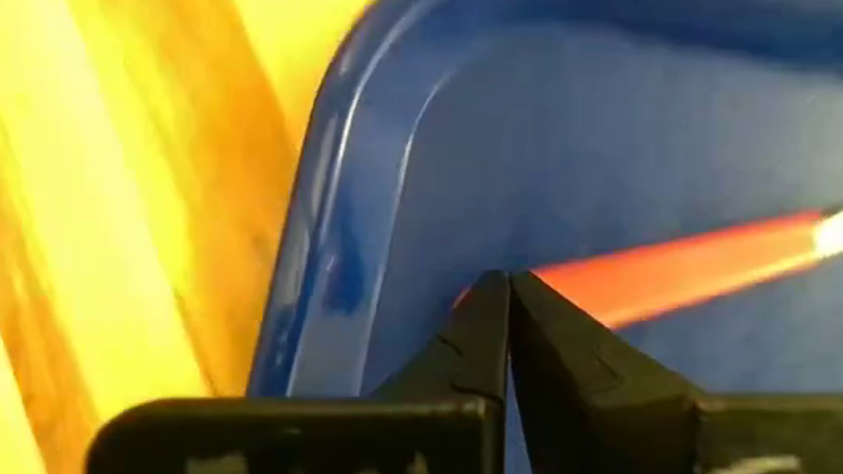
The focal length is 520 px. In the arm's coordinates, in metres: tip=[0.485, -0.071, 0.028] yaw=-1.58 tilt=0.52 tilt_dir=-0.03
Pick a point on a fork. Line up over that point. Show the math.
Fork: at (718, 264)
Going straight down, the gripper lands at: (501, 288)
Error right in the image ≈ 0.058 m
Error up in the image ≈ 0.006 m
Image right, in the arm's axes = (cos(yaw), sin(yaw)) = (cos(-1.58), sin(-1.58)) = (-0.009, -1.000)
Image up, in the arm's axes = (-sin(yaw), cos(yaw)) = (1.000, -0.009)
Move = error right × image right + error up × image up = 0.058 × (-0.009, -1.000) + 0.006 × (1.000, -0.009) = (0.005, -0.058) m
Target = tip + move = (0.485, -0.071) + (0.005, -0.058) = (0.490, -0.129) m
Distance to move = √(0.005² + (-0.058)²) = 0.058 m
Lined up before the move (within 0.02 m)? 0.058 ≥ 0.02, so no
